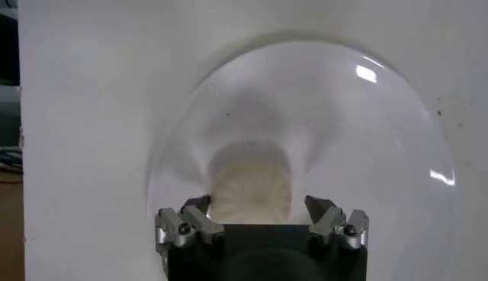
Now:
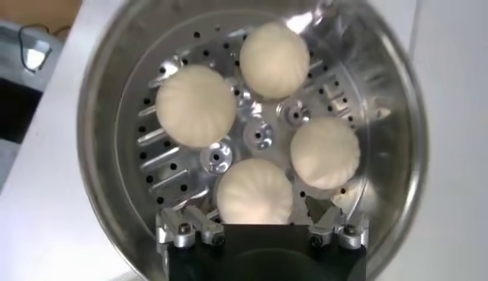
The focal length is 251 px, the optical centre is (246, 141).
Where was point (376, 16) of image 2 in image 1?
out of view
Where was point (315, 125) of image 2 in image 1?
out of view
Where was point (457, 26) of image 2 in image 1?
out of view
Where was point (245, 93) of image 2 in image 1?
out of view
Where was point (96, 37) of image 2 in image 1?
out of view
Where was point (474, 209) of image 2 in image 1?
out of view
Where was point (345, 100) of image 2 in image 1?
out of view
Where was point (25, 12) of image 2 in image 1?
out of view
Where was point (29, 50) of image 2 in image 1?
out of view
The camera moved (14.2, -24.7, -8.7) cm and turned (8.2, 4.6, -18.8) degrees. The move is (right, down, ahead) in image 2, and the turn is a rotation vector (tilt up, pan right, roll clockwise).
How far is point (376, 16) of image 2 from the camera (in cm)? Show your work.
In image 1: out of view, so can't triangulate
Depth ≈ 23.1 cm
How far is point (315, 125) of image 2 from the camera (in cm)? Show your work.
In image 1: out of view, so can't triangulate
Depth ≈ 24.7 cm
